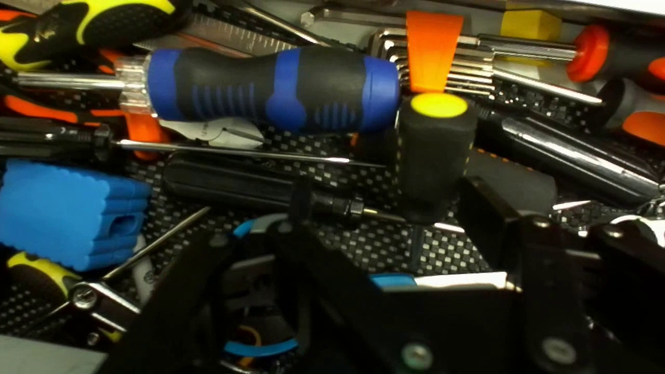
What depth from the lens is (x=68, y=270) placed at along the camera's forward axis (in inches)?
9.87

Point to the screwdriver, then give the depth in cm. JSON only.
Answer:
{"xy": [435, 158], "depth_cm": 18.0}

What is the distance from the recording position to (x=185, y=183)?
0.239 meters

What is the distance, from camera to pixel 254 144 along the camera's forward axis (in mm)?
250

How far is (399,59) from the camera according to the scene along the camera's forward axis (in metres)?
0.236

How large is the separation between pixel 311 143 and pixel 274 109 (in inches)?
2.33

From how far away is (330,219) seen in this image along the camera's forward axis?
25.2 cm

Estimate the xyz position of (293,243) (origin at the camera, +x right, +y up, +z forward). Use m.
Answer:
(-0.011, -0.015, 0.103)

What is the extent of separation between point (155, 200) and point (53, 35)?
115 millimetres

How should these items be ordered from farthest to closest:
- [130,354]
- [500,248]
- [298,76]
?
[298,76] → [500,248] → [130,354]

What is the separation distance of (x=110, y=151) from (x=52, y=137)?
0.106 feet

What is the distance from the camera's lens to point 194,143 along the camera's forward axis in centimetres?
25.1

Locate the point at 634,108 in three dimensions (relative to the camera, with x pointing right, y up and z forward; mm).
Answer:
(188, 50, 239)

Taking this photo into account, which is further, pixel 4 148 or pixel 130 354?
pixel 4 148

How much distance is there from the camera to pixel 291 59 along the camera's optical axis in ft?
0.651

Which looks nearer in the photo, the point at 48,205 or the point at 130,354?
the point at 130,354

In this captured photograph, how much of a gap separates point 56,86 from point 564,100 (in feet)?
1.086

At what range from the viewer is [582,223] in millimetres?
262
